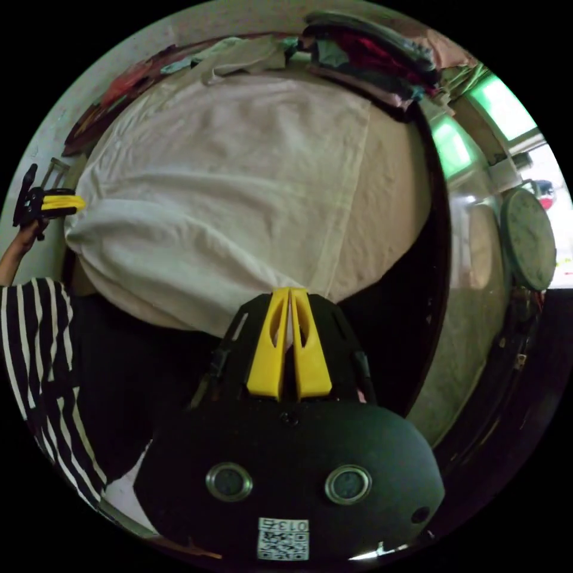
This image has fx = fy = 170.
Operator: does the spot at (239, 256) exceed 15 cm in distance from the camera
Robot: yep
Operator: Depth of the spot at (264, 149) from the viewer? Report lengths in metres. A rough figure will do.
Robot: 0.20 m
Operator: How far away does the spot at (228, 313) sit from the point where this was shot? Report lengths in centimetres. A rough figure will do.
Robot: 20 cm
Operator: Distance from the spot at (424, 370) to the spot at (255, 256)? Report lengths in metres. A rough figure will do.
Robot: 0.30 m
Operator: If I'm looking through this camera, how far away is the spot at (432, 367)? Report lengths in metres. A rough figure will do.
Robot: 0.19 m
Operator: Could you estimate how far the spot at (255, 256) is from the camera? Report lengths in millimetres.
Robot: 204 mm
